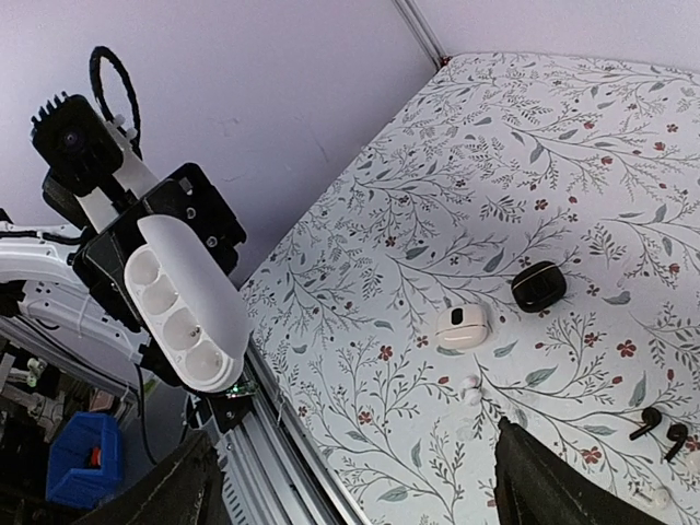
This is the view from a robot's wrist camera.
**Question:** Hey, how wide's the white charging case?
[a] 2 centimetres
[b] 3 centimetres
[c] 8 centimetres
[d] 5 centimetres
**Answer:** d

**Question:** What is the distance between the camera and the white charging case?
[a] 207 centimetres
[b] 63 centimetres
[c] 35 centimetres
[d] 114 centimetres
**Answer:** c

